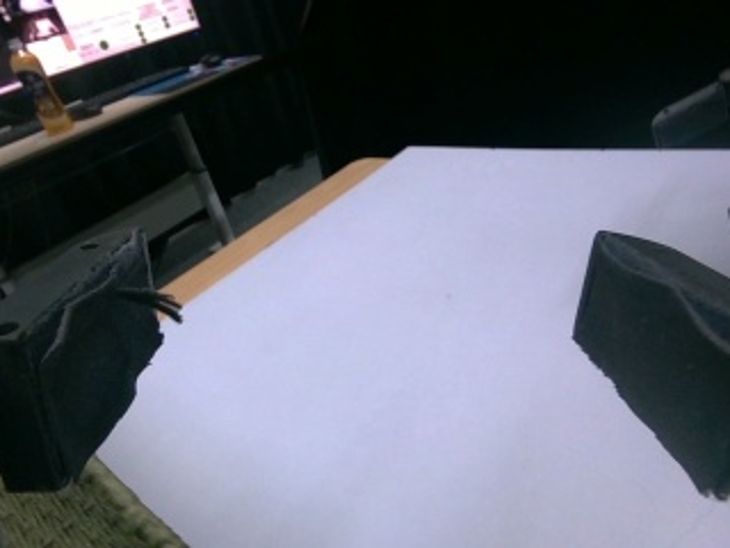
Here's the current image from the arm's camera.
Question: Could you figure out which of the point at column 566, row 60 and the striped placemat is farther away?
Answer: I don't see a striped placemat.

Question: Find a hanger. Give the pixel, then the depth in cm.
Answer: I don't see any hanger in this image.

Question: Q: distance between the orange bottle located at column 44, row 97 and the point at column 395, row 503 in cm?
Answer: 128.3 centimeters or so.

